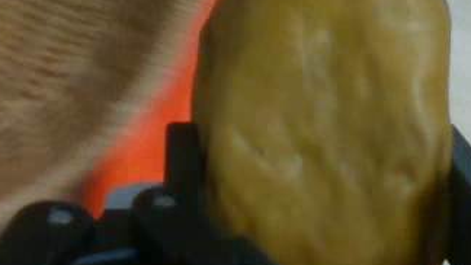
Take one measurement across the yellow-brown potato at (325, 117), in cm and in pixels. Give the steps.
Physical size ≈ 4.4 cm
Opposite edges: (194, 117), (448, 117)
Apparent size = 448 - 194 = 254 px
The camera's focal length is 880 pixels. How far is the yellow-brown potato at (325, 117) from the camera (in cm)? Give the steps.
Depth = focal length * physical size / apparent size = 880 * 4.4 / 254 = 15.2 cm
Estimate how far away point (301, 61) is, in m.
0.150
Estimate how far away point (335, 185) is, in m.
0.147
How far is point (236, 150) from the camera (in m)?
0.149
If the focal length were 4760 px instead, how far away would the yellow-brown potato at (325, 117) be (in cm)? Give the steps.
Depth = focal length * physical size / apparent size = 4760 * 4.4 / 254 = 82.5 cm
